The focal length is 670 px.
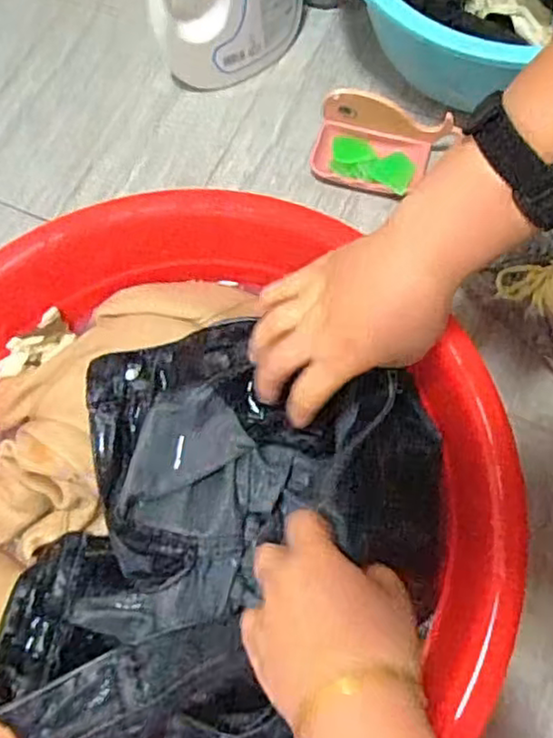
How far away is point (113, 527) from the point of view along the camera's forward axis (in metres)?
0.506

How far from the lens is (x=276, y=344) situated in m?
0.417

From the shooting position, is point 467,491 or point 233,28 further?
point 233,28

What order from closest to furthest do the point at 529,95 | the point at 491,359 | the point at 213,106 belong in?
1. the point at 529,95
2. the point at 491,359
3. the point at 213,106

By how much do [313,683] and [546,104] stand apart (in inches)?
11.25

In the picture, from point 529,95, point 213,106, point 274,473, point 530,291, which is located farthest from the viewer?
point 213,106

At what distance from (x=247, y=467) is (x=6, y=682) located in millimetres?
204

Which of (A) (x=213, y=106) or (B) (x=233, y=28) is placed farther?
(A) (x=213, y=106)

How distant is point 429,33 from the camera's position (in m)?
0.576

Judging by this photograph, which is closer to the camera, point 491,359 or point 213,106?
point 491,359

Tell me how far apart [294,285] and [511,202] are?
0.500 ft

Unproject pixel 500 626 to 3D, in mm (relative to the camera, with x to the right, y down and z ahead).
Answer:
(144, 159, 441)

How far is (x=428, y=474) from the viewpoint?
20.22 inches

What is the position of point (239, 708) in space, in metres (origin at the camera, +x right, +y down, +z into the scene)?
(-0.021, 0.207, 0.453)

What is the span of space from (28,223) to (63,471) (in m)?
0.345

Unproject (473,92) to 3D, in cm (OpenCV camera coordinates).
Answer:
(22.1, -31.1, 69.6)

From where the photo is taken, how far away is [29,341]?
0.564m

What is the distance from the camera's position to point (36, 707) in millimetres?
458

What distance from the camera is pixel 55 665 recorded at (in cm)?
49.5

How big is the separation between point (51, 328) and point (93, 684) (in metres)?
0.267

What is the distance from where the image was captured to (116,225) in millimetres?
539

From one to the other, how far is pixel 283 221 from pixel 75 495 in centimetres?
26.3

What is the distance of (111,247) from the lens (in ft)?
1.814
